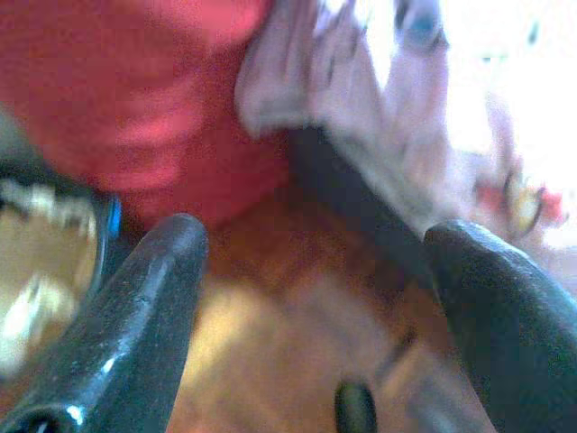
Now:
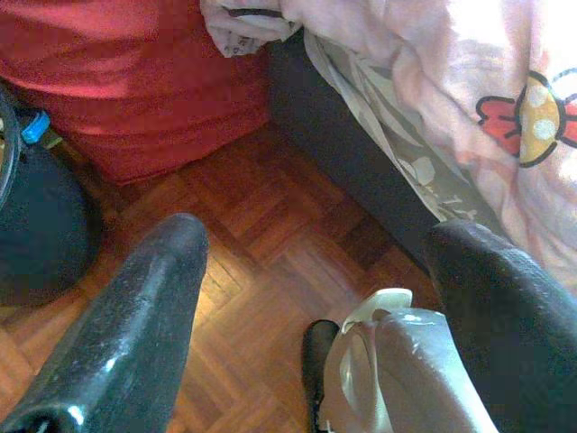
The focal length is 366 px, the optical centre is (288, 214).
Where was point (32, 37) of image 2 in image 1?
[113, 146]
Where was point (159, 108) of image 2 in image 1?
[201, 181]
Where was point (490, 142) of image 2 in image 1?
[488, 212]
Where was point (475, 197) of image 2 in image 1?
hidden
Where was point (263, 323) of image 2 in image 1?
[301, 362]
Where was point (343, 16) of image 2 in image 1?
[361, 116]
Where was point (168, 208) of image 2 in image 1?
[207, 262]
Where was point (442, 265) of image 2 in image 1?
on the gripper
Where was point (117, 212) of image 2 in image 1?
hidden
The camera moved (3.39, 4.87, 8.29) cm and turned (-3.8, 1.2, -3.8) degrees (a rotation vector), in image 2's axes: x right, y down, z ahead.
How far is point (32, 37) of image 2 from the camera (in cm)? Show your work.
Same point in image 1: (113, 146)
Lens distortion: small
With the camera's turn undone = (113, 146) rotated by (3.8, -1.2, 3.8) degrees = (106, 108)
Disparity in x = 106 - 32 = 74 px
Pixels from centre = 106 - 288 = -182 px
Depth = (focal length * move right - pixels from centre * move ahead) / disparity = (366 * 3.39 - (-182) * 8.29) / 74 = (1240.74 - (-1508.78)) / 74 = 2749.52 / 74 = 37.2 cm
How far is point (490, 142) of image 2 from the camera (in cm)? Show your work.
Same point in image 1: (488, 212)
Lens distortion: small
With the camera's turn undone = (488, 212) rotated by (3.8, -1.2, 3.8) degrees = (479, 201)
Disparity in y = 201 - 142 = 59 px
Pixels from centre = 201 - 214 = -13 px
Depth = (focal length * move down - pixels from centre * move ahead) / disparity = (366 * 4.87 - (-13) * 8.29) / 59 = (1782.42 - (-107.77)) / 59 = 1890.19 / 59 = 32.0 cm
